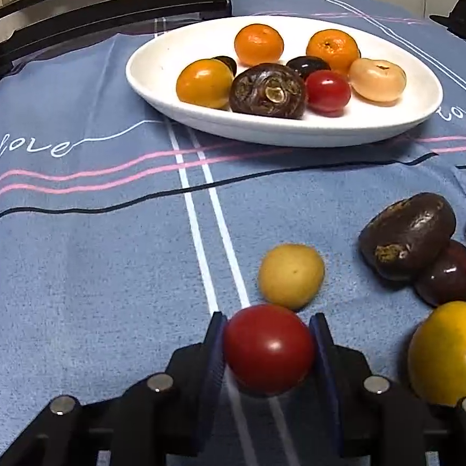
Q: open gripper how much for the red tomato? Report lengths in mm.
A: Just about 28 mm.
Q: How far into the scene is the red tomato, counting from the camera? Report lengths in mm.
A: 95 mm or so.
Q: Is the blue tablecloth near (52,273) or is the white oval plate the farther one from the camera?
A: It's the white oval plate.
Q: The blue tablecloth and the red tomato near (268,347): distance? Report lengths in mm.
A: I get 107 mm.
Q: Estimate how far from the lens the small yellow fruit is. Report lengths in mm.
A: Its depth is about 121 mm.
